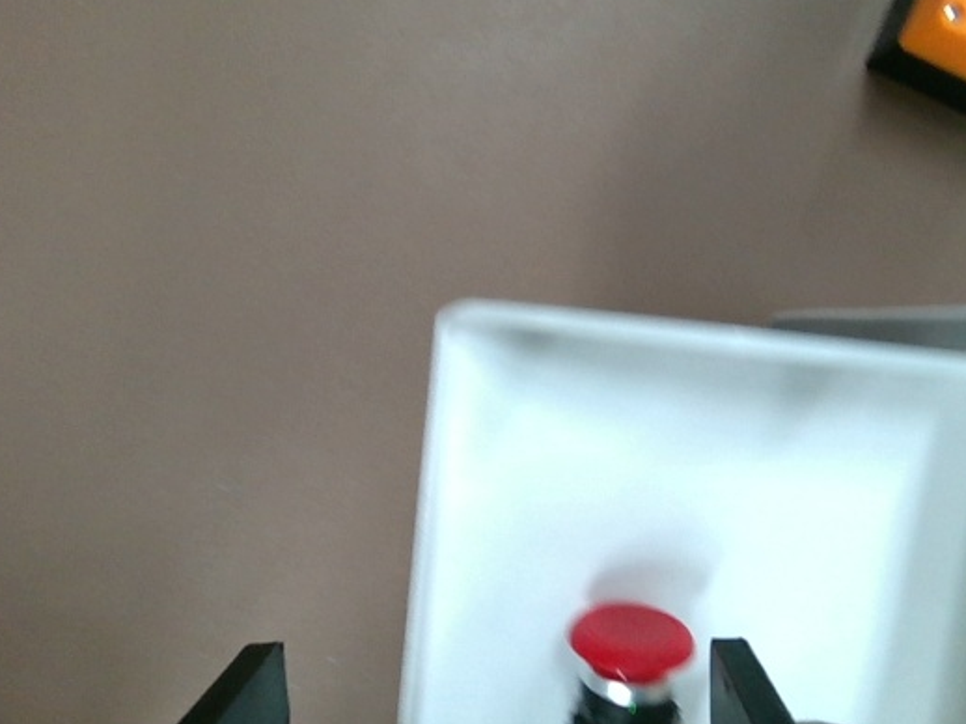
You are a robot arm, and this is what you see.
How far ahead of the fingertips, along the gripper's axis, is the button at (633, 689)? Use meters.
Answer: 0.043 metres.
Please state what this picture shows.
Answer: The picture shows a white tray on a plain brown surface, with a small red-topped object in the tray between two dark gripper fingertips.
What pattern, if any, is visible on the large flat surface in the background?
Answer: No distinct pattern; it is plain.
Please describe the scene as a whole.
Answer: A plain brown surface fills much of the view, with a white, raised-edge tray at the lower right. A small object with a round red top, a silvery collar and a dark body is at the tray's lower part, and two dark gripper fingertips appear at the bottom edge. Part of an orange and black object is visible in the upper right corner, and a grey edge shows behind the tray.
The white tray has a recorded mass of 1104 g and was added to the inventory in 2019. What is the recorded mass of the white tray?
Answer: 1104 g
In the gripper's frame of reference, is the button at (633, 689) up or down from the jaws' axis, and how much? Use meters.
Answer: Down: 0.033 metres.
